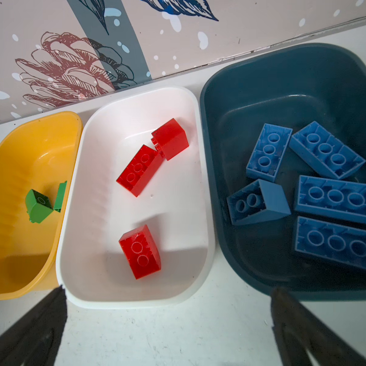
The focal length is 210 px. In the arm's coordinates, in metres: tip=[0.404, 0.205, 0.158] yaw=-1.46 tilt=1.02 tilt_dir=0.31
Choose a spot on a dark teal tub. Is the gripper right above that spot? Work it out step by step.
Dark teal tub: pixel (321, 79)
Spot straight below the gripper: (211, 301)
Error right in the picture: about 0.163 m
Error up in the picture: about 0.217 m
Picture right, in the arm's axes = (cos(yaw), sin(yaw)) = (cos(-1.46), sin(-1.46)) = (0.111, -0.994)
Picture up, in the arm's axes = (-sin(yaw), cos(yaw)) = (0.994, 0.111)
Move = error right * picture right + error up * picture up = 0.163 * (0.111, -0.994) + 0.217 * (0.994, 0.111) = (0.234, -0.138) m
New position = tip + move = (0.404, 0.205) + (0.234, -0.138) = (0.638, 0.067) m
Length of the move = sqrt(0.234^2 + (-0.138)^2) = 0.272 m
Lined up (within 0.02 m)? 0.272 >= 0.02, so no
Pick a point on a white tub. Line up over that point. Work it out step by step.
White tub: pixel (178, 222)
Spot straight below the gripper: (211, 301)
Error right in the picture: about -0.030 m
Error up in the picture: about 0.082 m
Picture right, in the arm's axes = (cos(yaw), sin(yaw)) = (cos(-1.46), sin(-1.46)) = (0.111, -0.994)
Picture up, in the arm's axes = (-sin(yaw), cos(yaw)) = (0.994, 0.111)
Move = error right * picture right + error up * picture up = -0.030 * (0.111, -0.994) + 0.082 * (0.994, 0.111) = (0.078, 0.039) m
New position = tip + move = (0.404, 0.205) + (0.078, 0.039) = (0.482, 0.244) m
Length of the move = sqrt(0.078^2 + 0.039^2) = 0.087 m
Lined up already (within 0.02 m)? 0.087 >= 0.02, so no
